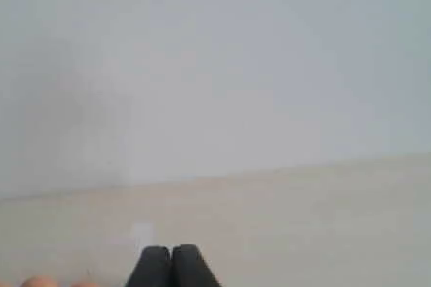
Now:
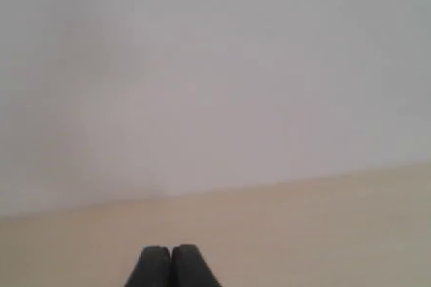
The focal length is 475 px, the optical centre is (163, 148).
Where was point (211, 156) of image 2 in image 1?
[167, 142]
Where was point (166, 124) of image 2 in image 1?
[124, 107]
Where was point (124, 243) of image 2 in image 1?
[77, 228]
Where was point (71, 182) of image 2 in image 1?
[26, 168]
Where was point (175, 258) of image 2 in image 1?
on the gripper
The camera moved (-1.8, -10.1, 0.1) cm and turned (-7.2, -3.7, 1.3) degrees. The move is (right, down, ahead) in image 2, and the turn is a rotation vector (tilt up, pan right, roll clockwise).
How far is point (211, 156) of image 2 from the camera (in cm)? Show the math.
In image 1: (167, 142)
Lens distortion: small
Corrected for the turn = (167, 142) rotated by (7.2, 3.7, -1.3) degrees = (197, 81)
Disparity in y = 81 − 156 = -75 px
Pixels from centre = 81 − 148 = -67 px
Depth = (focal length × move down − pixels from centre × move ahead) ÷ disparity = (475 × (-10.1) − (-67) × 0.1) ÷ (-75) = (-4797.5 − (-6.7)) ÷ (-75) = -4790.8 ÷ (-75) = 63.9 cm
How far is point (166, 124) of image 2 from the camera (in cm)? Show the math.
In image 1: (124, 107)
Lens distortion: small
Corrected for the turn = (124, 107) rotated by (7.2, 3.7, -1.3) degrees = (153, 47)
Disparity in y = 47 − 124 = -77 px
Pixels from centre = 47 − 148 = -101 px
Depth = (focal length × move down − pixels from centre × move ahead) ÷ disparity = (475 × (-10.1) − (-101) × 0.1) ÷ (-77) = (-4797.5 − (-10.1)) ÷ (-77) = -4787.4 ÷ (-77) = 62.2 cm
